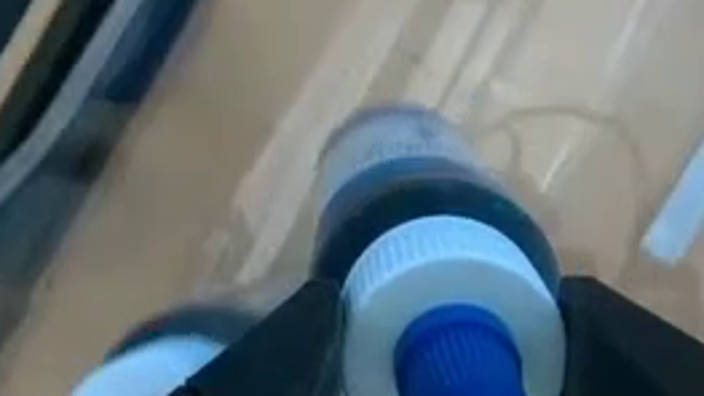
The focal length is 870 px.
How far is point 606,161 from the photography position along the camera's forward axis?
0.20m

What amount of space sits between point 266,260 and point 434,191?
0.311 ft

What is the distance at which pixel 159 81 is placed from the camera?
21.2 centimetres

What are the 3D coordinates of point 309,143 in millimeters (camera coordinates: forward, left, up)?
(208, 10, 13)

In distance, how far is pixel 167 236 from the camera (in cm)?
21.1

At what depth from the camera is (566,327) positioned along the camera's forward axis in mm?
100

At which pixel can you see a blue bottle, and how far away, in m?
[440, 322], 0.099 m

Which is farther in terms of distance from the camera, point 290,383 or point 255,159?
point 255,159

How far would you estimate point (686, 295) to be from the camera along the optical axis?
19.6 centimetres

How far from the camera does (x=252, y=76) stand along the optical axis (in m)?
0.21

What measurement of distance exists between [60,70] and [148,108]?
22mm

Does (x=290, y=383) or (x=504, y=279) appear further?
(x=504, y=279)

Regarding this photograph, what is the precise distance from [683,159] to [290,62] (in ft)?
0.31

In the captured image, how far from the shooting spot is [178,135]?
0.21 m

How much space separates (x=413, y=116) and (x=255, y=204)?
0.05 meters

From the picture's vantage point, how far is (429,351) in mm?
97

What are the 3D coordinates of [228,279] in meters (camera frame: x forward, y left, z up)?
(0.209, 0.030, -0.019)
